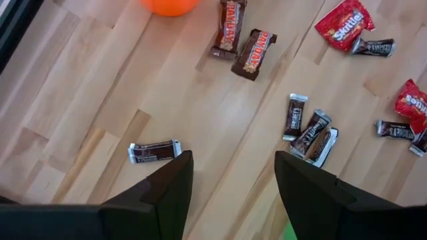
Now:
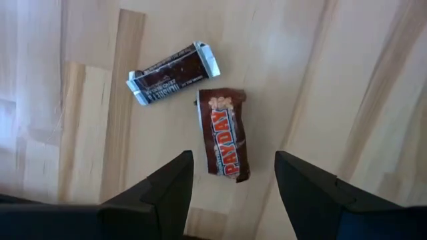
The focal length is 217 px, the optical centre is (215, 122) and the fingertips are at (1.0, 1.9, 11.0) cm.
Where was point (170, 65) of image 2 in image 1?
[156, 148]
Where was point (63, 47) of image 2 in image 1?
[96, 117]
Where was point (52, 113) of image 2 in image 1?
[71, 151]
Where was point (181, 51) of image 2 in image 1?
[165, 142]
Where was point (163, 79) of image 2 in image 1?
[150, 154]
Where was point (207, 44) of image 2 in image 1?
[179, 142]
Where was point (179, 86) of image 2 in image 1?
[157, 159]
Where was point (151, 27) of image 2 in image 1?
[151, 123]
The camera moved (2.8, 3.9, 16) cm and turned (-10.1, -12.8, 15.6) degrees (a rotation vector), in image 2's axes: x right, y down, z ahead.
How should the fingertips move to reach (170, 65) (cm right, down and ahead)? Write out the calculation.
Same point in image 1: (156, 148)
Lens distortion: small
With the camera's turn undone = (156, 148) rotated by (10.1, 12.8, -15.6) degrees = (209, 118)
Shift in y = 118 - 65 = 53 px
Pixels from centre = 118 - 122 = -4 px
Depth = (focal length * move down - pixels from centre * move ahead) / shift = (217 * 3.9 - (-4) * 16) / 53 = (846.3 - (-64)) / 53 = 910.3 / 53 = 17.2 cm
Right of the camera = (x - centre x) * depth / focal length = (170 - 215) * 17.2 / 217 = -3.6 cm
Down from the camera = (y - centre y) * depth / focal length = (65 - 122) * 17.2 / 217 = -4.5 cm
From the fingertips = (right, down, depth) - fingertips = (-3.6, -4.5, 17.2) - (1.0, 1.9, 11.0) = (-4.6, -6.4, 6.2) cm
If I closed now, would that point be between the fingertips? no
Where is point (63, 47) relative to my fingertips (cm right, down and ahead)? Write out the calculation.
Same point in image 1: (96, 117)
Lens distortion: small
With the camera's turn undone = (96, 117) rotated by (10.1, 12.8, -15.6) degrees = (150, 104)
Shift in x = 150 - 63 = 87 px
Pixels from centre = 150 - 215 = -65 px
Depth = (focal length * move right - pixels from centre * move ahead) / shift = (217 * 2.8 - (-65) * 16) / 87 = (607.6 - (-1040)) / 87 = 1647.6 / 87 = 18.9 cm
Right of the camera ~ -13.4 cm
Down from the camera ~ -6.7 cm
From the fingertips = (right, down, depth) - fingertips = (-13.4, -6.7, 18.9) - (1.0, 1.9, 11.0) = (-14.4, -8.6, 7.9) cm
If I closed now, would that point be between the fingertips? no
